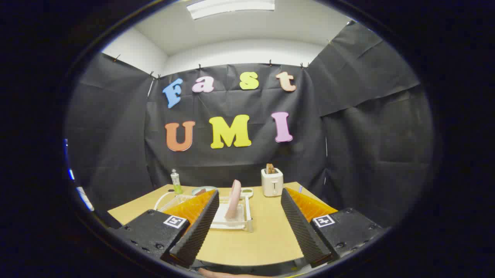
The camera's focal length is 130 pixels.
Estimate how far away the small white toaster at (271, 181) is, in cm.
76.8
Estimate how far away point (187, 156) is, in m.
1.001
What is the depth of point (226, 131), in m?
1.054
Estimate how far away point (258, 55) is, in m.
1.166
